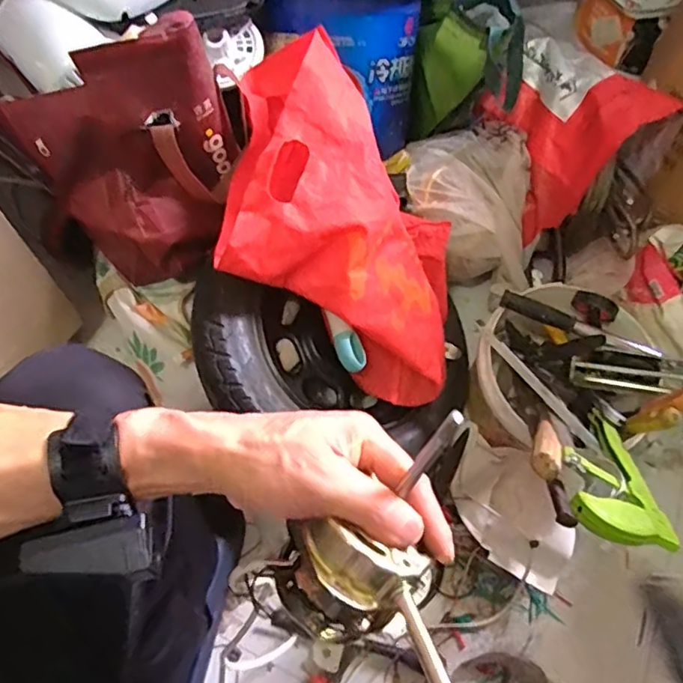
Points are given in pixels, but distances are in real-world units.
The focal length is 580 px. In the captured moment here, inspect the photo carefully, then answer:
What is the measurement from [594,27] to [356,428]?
3.692 ft

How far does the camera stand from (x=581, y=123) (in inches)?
31.75

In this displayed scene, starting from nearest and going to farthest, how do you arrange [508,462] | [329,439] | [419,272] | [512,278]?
[329,439]
[419,272]
[508,462]
[512,278]

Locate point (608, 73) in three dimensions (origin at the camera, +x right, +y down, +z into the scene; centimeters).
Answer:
(37.2, -37.4, 80.4)

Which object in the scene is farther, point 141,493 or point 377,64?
point 377,64

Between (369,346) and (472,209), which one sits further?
(472,209)

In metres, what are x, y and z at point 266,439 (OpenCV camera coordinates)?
(-0.041, 0.053, 0.314)

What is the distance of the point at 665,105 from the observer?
74.8 cm

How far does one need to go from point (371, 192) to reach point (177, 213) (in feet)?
0.83

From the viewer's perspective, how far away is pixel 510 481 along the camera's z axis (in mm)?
780

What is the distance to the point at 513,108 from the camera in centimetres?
88.9

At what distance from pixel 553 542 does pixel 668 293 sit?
1.201 ft

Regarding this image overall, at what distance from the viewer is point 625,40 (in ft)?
3.52

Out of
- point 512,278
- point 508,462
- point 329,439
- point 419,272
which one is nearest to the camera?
point 329,439

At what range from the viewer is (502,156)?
2.836 feet

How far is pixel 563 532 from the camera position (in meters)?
0.71

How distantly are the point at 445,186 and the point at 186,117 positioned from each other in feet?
1.24

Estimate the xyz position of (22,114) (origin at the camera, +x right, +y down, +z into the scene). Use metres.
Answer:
(-0.338, -0.241, 0.611)

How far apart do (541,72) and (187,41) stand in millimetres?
566

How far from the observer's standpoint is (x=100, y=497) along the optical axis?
0.32 m

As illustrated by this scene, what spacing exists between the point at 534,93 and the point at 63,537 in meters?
0.88

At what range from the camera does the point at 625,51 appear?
3.558ft

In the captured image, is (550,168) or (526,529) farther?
(550,168)
